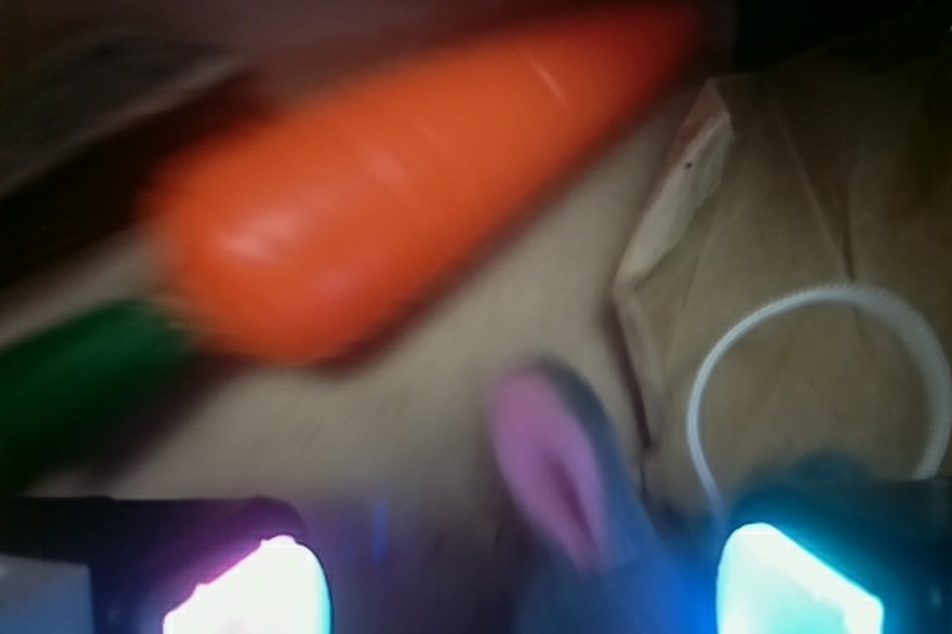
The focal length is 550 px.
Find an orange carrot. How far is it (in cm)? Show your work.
Pixel: (398, 177)
Edge pixels: (392, 66), (473, 252)
Size in the image = sqrt((473 - 392)^2 + (252 - 66)^2) = 203 px
Physical size: about 3.0 cm
Depth = focal length * physical size / size in the image = 550 * 3.0 / 203 = 8.1 cm
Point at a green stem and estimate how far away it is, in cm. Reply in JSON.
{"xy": [77, 378], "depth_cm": 7.5}
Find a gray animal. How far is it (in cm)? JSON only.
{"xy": [606, 628], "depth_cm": 9.3}
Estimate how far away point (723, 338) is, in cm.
9.8
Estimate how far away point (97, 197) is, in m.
0.071
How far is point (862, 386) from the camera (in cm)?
10.4
